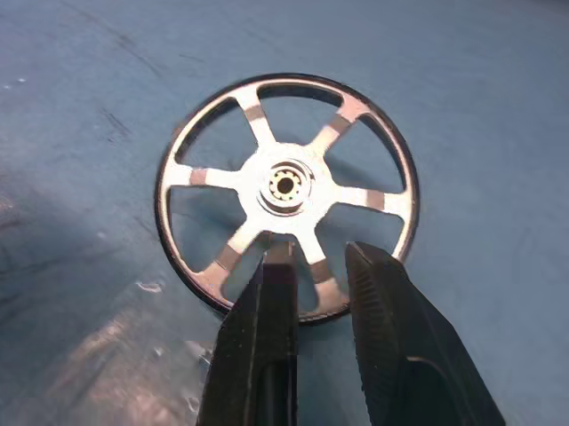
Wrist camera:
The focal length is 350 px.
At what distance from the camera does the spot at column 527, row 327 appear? approximately 133 millimeters
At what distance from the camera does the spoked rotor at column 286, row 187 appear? approximately 107 millimeters
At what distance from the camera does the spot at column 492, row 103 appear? approximately 209 millimeters
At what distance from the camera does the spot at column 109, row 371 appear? approximately 109 millimeters
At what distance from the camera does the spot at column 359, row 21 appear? approximately 244 millimeters
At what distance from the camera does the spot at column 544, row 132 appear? approximately 199 millimeters
